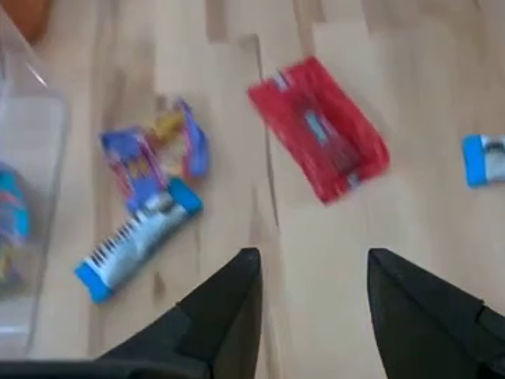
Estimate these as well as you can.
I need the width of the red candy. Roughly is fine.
approx. 0.06 m

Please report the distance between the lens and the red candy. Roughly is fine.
approx. 0.32 m

